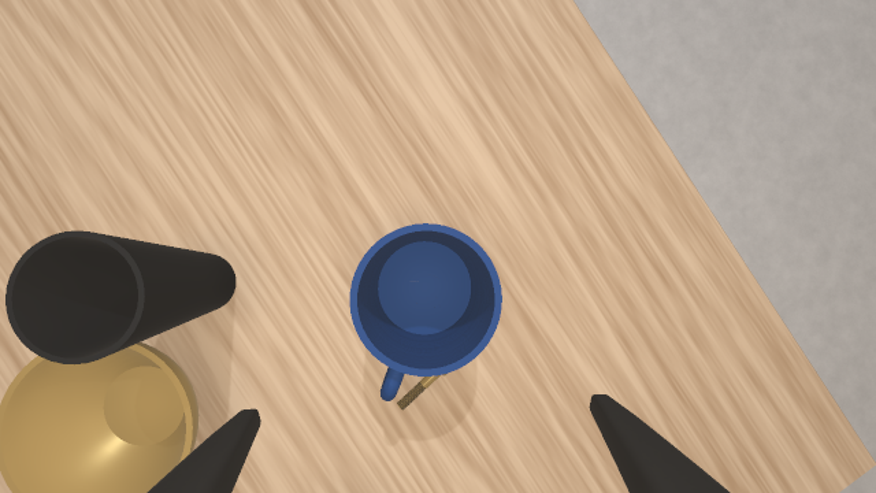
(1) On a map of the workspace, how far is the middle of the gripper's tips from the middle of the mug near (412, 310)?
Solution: 14 millimetres
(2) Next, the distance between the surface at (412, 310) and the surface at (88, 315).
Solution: 200 millimetres
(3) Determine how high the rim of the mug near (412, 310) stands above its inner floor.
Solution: 85 millimetres
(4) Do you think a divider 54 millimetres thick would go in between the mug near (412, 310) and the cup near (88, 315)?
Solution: yes
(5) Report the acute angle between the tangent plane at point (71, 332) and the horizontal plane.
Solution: 85°
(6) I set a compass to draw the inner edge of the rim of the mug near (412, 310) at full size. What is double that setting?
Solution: 79 millimetres
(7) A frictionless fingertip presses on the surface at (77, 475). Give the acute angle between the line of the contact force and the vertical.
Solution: 57°
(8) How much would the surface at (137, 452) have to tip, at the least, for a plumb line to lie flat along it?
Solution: 45°
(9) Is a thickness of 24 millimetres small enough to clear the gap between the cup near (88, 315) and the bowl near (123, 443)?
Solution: no
